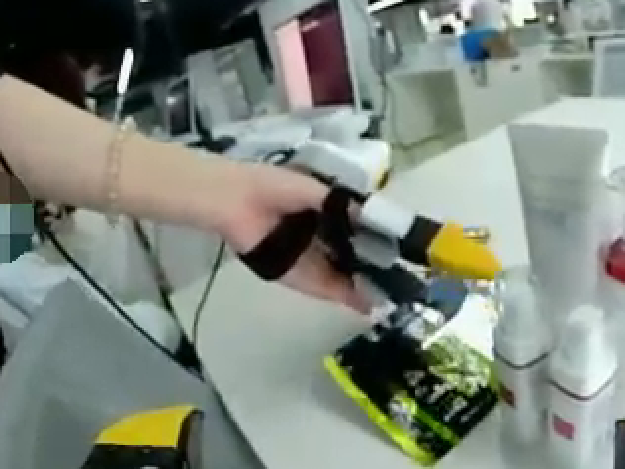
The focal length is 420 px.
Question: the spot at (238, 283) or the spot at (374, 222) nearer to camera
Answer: spot at (374, 222)

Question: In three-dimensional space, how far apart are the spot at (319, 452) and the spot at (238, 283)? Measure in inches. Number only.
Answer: 13.6

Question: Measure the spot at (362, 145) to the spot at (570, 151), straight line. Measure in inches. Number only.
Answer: 7.5

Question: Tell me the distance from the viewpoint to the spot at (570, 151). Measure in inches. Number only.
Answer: 6.3

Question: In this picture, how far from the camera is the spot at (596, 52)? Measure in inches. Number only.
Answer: 51.9

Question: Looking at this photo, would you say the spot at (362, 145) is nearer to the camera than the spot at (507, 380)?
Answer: No.

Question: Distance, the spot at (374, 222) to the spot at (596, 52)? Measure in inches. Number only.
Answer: 67.5

